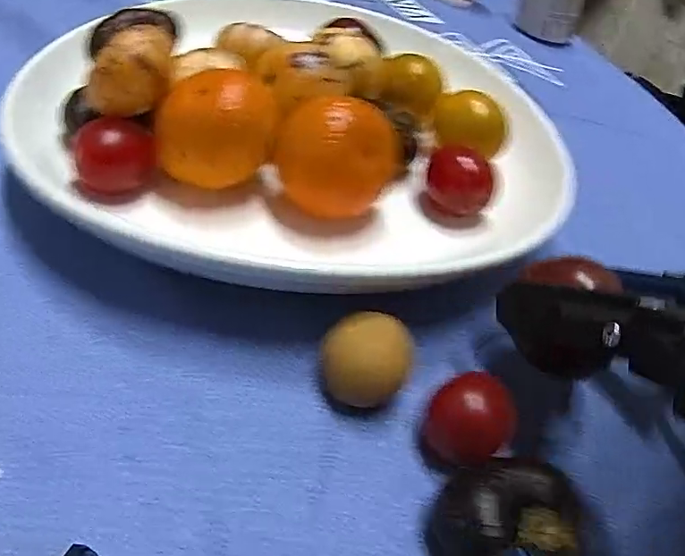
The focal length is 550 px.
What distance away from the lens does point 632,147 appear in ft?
1.24

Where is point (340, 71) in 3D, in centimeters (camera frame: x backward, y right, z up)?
(-21.9, 0.0, 8.7)

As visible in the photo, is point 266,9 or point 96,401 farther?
point 266,9

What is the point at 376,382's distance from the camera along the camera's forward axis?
154 millimetres

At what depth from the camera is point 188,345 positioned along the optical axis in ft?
0.56

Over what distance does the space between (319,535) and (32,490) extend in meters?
0.08

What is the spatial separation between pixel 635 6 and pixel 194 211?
1.86 meters

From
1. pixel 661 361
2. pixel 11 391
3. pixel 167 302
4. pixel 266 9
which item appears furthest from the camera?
pixel 266 9

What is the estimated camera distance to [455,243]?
22.2 cm

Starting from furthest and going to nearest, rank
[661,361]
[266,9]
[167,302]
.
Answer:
[266,9], [167,302], [661,361]

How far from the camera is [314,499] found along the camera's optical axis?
14.2 centimetres

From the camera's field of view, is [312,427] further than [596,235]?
No

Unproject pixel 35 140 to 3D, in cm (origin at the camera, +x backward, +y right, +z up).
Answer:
(-19.6, -12.2, 6.2)

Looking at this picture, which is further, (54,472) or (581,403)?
(581,403)

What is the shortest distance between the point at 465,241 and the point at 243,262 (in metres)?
0.11

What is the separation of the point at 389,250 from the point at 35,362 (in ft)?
0.44

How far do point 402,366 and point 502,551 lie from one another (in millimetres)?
60

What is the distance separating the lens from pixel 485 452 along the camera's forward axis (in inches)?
5.80

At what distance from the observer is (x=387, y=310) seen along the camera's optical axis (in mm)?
198

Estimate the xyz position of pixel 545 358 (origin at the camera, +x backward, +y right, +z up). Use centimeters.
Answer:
(-16.0, 6.3, -2.3)

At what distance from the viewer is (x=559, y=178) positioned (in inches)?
9.26

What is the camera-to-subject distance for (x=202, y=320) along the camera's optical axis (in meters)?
0.18
